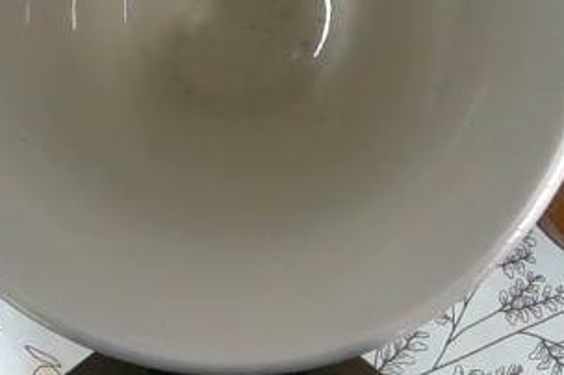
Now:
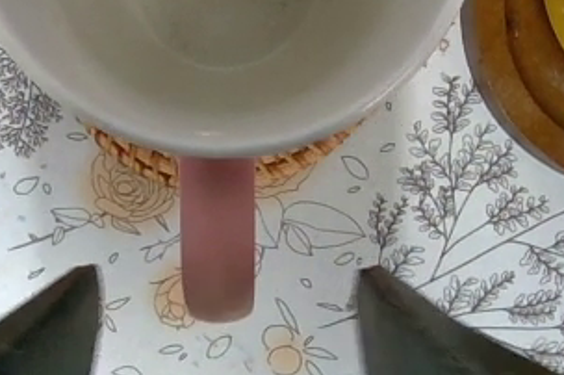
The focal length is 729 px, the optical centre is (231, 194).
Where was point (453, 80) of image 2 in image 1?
hidden
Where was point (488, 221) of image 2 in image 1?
[500, 309]
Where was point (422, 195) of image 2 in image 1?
hidden
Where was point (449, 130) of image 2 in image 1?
hidden
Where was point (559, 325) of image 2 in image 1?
out of view
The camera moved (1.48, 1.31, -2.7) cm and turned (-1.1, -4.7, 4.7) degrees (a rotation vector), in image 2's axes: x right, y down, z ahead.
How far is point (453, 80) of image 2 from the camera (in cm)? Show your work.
Same point in image 1: hidden, so can't triangulate
Estimated depth ≈ 21.8 cm
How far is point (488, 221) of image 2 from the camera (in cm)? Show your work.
Same point in image 1: (500, 309)
Lens distortion: small
With the camera's turn undone = (500, 309) rotated by (1.1, 4.7, -4.7) degrees = (578, 273)
Parallax in x = 578 - 488 = 90 px
Pixels from centre = 578 - 231 = 347 px
Depth = (focal length · move right - pixels from centre · move ahead) / parallax = (729 · 1.48 - 347 · (-2.7)) / 90 = (1078.92 - (-936.9)) / 90 = 2015.82 / 90 = 22.4 cm
